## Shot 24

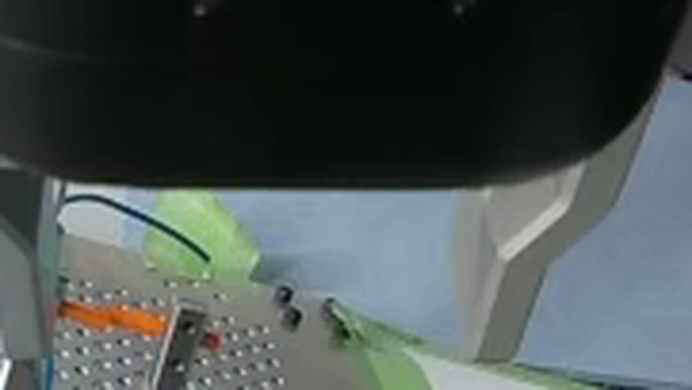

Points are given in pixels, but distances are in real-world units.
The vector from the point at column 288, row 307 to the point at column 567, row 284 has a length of 0.25 m.
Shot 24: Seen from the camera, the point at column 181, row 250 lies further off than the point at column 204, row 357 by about 0.13 m.
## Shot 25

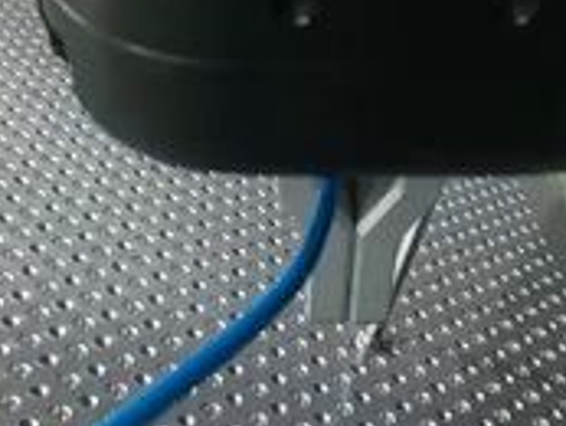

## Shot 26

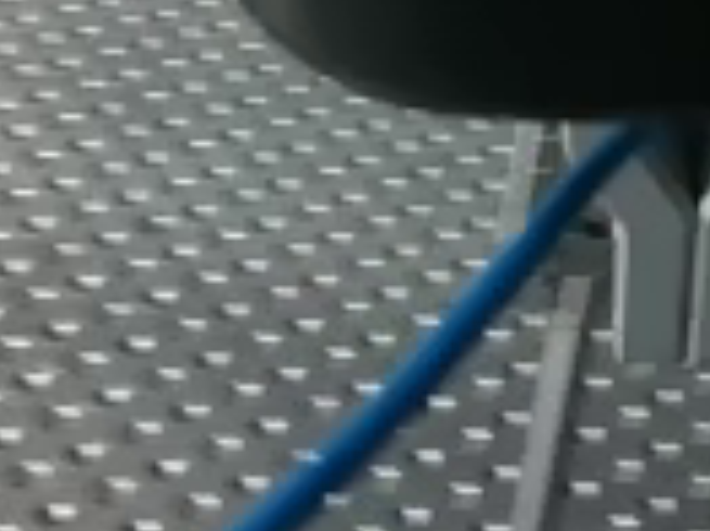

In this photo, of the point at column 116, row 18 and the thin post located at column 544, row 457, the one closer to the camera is the thin post located at column 544, row 457.
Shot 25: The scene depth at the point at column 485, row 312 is 0.55 m.
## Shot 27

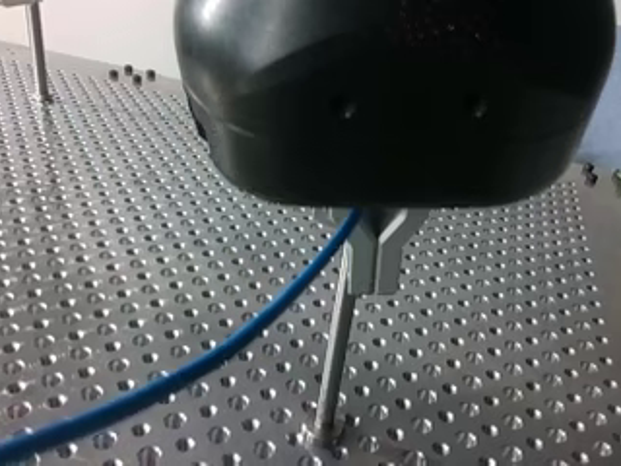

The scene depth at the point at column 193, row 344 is 0.29 m.
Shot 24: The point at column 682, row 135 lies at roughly 1.09 m from the camera.
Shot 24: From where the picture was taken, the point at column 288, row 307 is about 0.67 m away.
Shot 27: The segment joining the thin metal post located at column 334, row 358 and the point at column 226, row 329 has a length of 0.09 m.
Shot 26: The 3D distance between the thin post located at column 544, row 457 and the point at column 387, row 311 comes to 0.13 m.
